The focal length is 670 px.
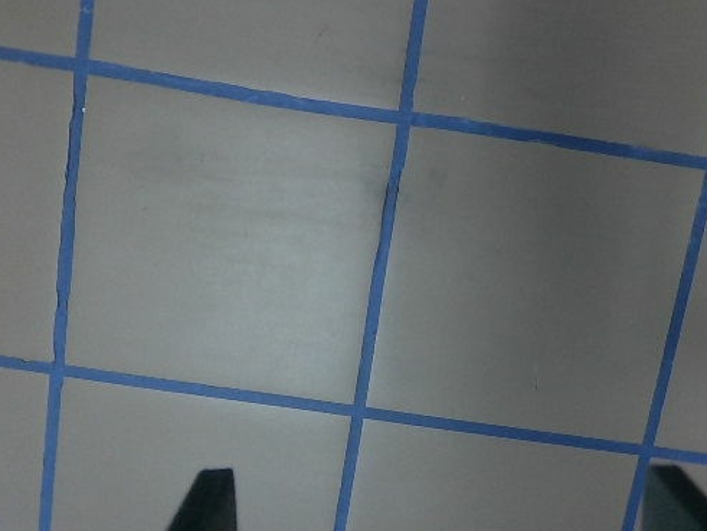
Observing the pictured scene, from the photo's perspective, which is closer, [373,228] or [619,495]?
[373,228]

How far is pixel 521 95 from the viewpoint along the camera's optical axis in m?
0.491

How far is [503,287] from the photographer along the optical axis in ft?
1.712

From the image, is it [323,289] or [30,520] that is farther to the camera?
[30,520]

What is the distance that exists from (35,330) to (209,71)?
24.6cm

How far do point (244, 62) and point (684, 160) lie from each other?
342mm

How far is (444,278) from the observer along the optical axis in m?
0.521

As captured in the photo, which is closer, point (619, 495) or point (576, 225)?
point (576, 225)

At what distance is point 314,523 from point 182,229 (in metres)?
0.267

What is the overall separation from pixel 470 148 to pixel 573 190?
87 millimetres

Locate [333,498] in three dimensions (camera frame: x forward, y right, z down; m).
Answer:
(0.562, -0.016, 0.193)

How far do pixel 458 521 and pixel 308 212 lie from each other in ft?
0.947

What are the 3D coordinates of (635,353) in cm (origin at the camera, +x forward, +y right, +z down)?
(53.0, 22.8, 7.1)

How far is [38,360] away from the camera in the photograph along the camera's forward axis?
54.3cm

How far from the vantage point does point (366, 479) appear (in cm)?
55.8

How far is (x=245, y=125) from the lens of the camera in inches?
19.73

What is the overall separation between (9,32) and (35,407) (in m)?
0.291

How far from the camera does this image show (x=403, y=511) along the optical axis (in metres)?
0.564

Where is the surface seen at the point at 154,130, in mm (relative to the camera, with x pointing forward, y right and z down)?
(503, -149, -102)

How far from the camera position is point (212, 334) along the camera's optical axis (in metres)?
0.535

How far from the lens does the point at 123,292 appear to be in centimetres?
53.0
